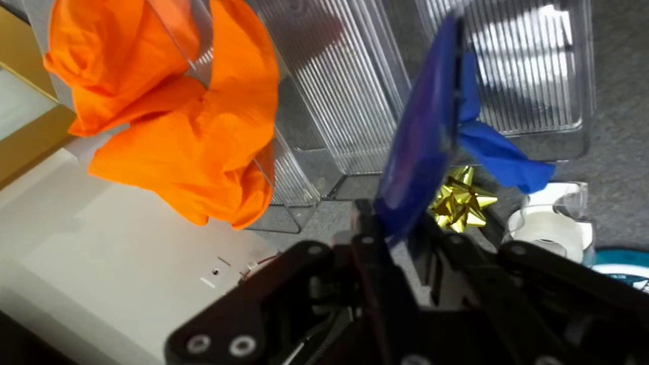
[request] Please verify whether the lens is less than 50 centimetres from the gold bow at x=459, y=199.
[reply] yes
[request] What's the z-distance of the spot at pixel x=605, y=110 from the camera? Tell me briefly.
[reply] Depth: 20.5 centimetres.
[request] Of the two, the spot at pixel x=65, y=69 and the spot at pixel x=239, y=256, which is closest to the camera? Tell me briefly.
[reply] The nearer one is the spot at pixel x=65, y=69.
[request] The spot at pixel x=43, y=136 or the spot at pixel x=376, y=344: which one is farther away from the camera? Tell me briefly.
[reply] The spot at pixel x=43, y=136 is further.
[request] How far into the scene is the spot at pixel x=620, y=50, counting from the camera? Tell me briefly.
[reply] Roughly 18.4 centimetres from the viewpoint.
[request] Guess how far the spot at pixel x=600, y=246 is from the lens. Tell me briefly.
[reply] Around 26.6 centimetres.
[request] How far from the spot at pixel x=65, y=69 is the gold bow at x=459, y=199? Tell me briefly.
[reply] Somewhere around 25.4 centimetres.
